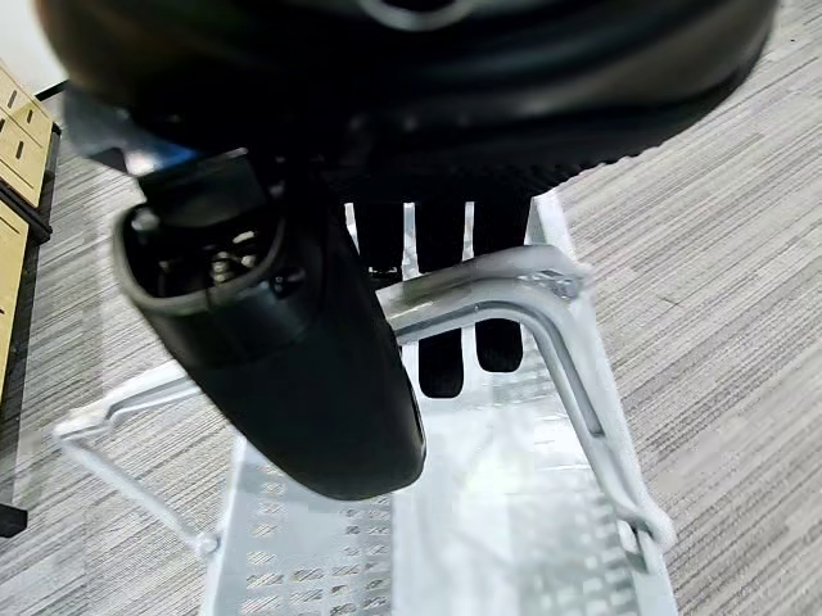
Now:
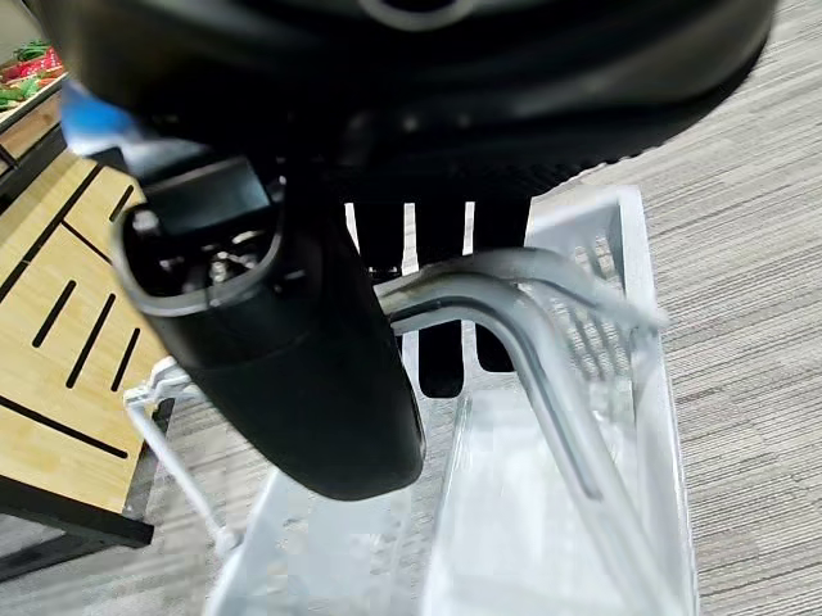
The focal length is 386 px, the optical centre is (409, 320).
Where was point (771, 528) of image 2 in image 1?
hidden
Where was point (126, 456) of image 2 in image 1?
out of view
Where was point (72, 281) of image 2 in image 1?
out of view
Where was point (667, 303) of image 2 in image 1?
hidden
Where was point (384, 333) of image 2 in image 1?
on the gripper
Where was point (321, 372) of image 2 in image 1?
on the gripper
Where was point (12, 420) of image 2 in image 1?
out of view
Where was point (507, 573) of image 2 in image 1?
hidden
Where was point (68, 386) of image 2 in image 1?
out of view
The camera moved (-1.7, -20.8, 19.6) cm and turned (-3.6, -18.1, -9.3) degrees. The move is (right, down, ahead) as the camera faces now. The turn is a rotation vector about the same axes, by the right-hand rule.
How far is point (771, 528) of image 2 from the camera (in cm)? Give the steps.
Same point in image 1: hidden, so can't triangulate
Depth by eye ≈ 49.4 cm
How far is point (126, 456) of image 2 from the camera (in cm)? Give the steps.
Same point in image 1: out of view, so can't triangulate
Depth by eye ≈ 85.5 cm
